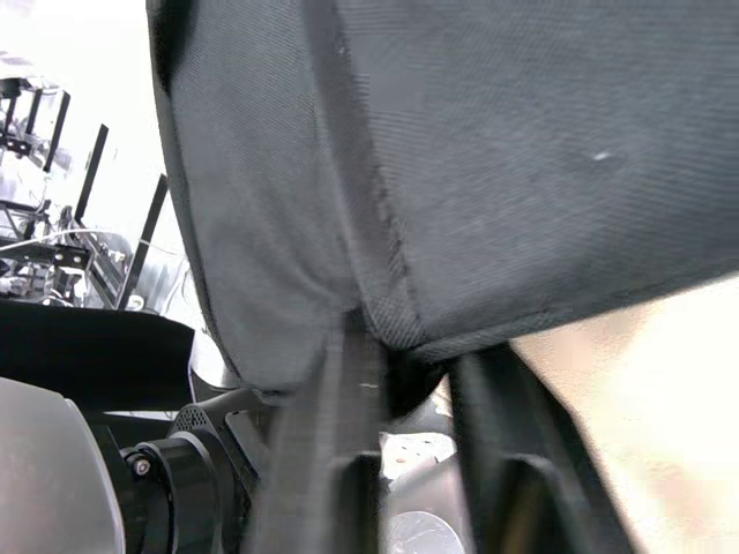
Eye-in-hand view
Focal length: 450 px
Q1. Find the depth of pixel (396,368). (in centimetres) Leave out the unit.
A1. 7.5

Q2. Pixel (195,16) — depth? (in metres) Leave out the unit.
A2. 0.149

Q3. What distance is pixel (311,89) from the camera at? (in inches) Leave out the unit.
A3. 3.9

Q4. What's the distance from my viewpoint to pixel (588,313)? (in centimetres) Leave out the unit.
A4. 6.5

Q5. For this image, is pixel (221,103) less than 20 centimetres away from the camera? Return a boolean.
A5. true

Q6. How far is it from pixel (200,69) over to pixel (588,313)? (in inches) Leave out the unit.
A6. 5.6

